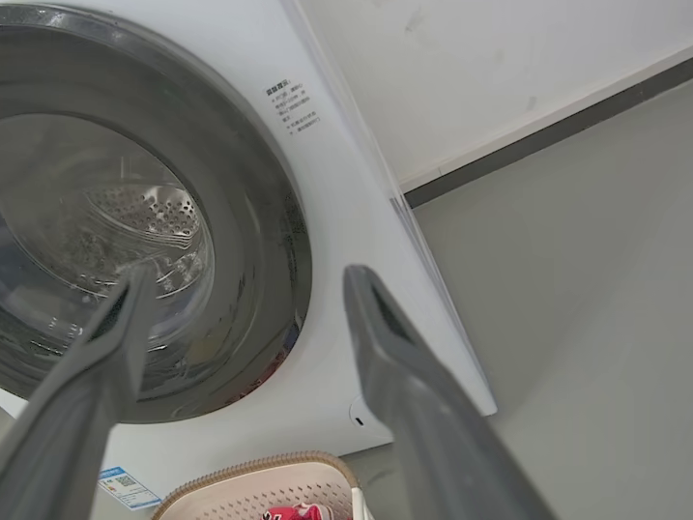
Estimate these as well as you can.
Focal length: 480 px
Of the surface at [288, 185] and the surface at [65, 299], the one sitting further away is the surface at [65, 299].
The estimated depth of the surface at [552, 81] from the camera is 1.036 m.
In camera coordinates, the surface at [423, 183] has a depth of 1.132 m.
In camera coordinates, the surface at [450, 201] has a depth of 1.123 m.
